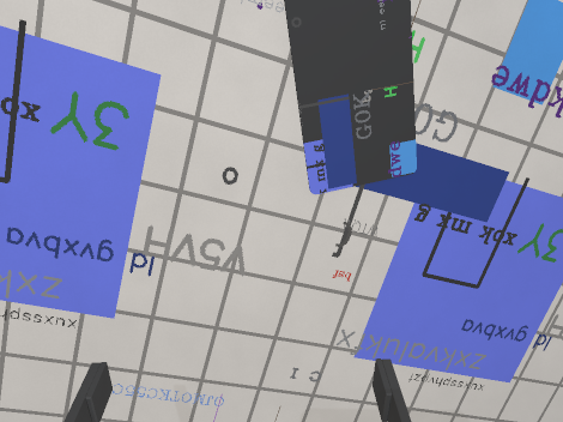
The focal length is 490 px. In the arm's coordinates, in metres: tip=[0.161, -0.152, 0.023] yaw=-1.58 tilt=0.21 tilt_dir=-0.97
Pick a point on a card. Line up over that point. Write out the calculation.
Card: pixel (353, 88)
Spot straight below the gripper: (221, 285)
Error right in the picture ≈ 0.063 m
Error up in the picture ≈ 0.091 m
Picture right, in the arm's axes = (cos(yaw), sin(yaw)) = (cos(-1.58), sin(-1.58)) = (-0.009, -1.000)
Picture up, in the arm's axes = (-sin(yaw), cos(yaw)) = (1.000, -0.009)
Move = error right * picture right + error up * picture up = 0.063 * (-0.009, -1.000) + 0.091 * (1.000, -0.009) = (0.090, -0.064) m
Target = tip + move = (0.161, -0.152) + (0.090, -0.064) = (0.251, -0.216) m
Distance to move = sqrt(0.090^2 + (-0.064)^2) = 0.110 m
Lined up before the move (within 0.02 m)? 0.110 >= 0.02, so no
